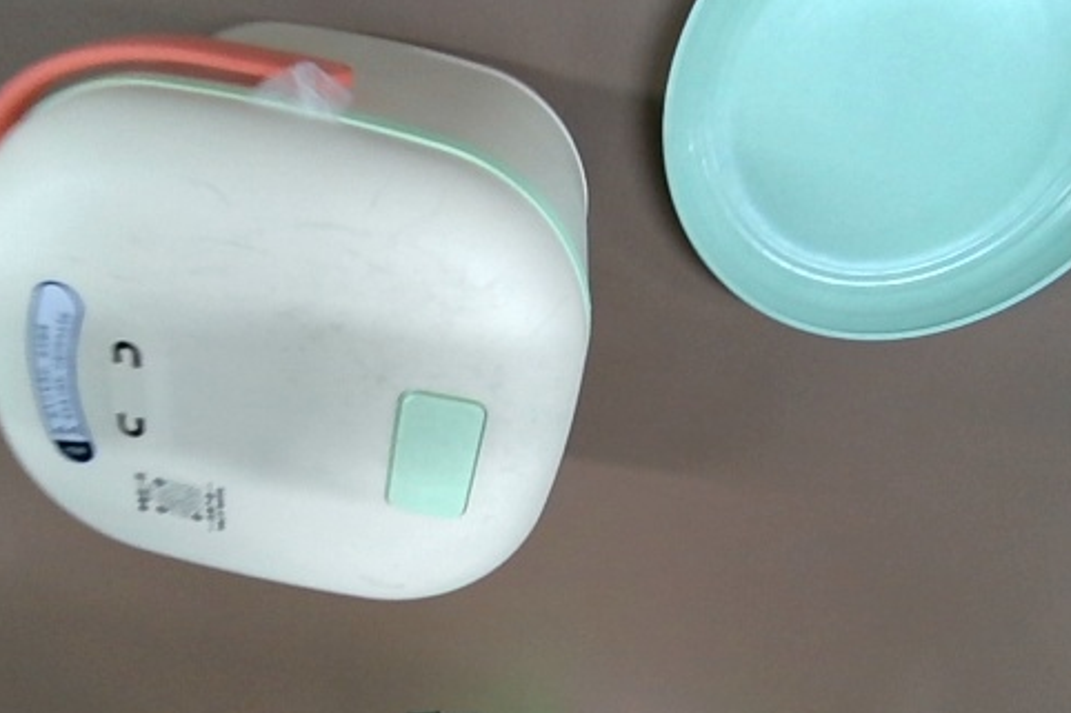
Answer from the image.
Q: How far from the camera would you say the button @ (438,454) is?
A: about 25.7 centimeters
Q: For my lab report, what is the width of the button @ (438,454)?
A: about 2.6 centimeters
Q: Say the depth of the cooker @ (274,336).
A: about 23.9 centimeters
